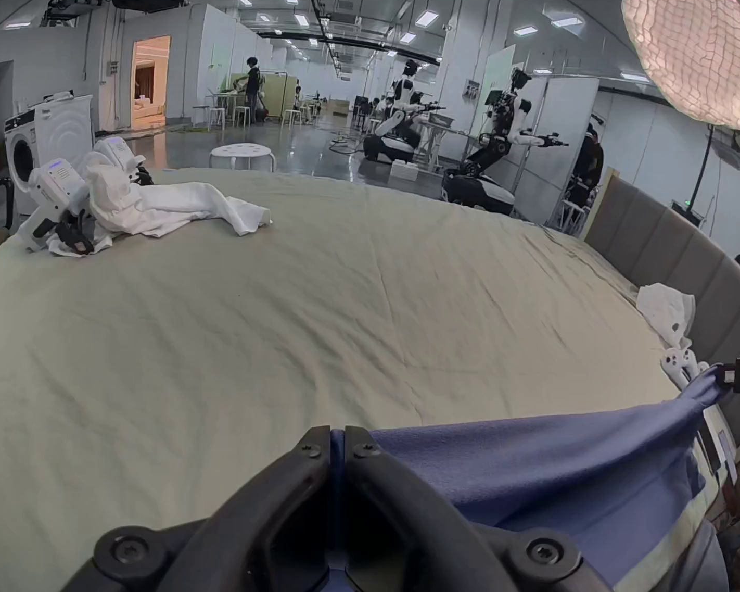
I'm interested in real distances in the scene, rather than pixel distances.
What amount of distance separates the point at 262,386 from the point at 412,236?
0.490m

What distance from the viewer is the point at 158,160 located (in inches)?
109.50

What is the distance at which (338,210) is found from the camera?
69.8cm

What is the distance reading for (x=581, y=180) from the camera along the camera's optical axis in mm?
3101

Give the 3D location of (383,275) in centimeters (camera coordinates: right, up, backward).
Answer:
(2.3, 3.4, -49.1)

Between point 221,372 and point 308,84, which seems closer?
point 221,372

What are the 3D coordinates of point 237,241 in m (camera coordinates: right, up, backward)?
(-0.232, 0.098, -0.479)

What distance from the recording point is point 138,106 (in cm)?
425.3

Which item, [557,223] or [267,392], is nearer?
[267,392]

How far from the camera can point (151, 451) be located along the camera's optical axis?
0.180m

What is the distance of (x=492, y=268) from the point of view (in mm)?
626

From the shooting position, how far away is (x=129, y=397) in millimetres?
209

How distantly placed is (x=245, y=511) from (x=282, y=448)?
192 mm

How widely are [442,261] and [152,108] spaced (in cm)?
753.3

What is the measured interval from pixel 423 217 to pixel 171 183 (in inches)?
29.22

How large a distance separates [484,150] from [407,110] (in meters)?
1.639

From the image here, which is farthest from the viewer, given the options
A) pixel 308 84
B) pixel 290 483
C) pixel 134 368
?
pixel 308 84

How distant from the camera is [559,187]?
2.441m

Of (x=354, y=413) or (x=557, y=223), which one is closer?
(x=354, y=413)

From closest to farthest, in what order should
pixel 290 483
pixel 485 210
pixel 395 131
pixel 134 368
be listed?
pixel 290 483
pixel 134 368
pixel 485 210
pixel 395 131

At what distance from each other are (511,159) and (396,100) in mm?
1695

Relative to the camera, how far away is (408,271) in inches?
20.50

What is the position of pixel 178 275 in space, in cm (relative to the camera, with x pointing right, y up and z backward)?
(-27.9, 3.1, -37.1)
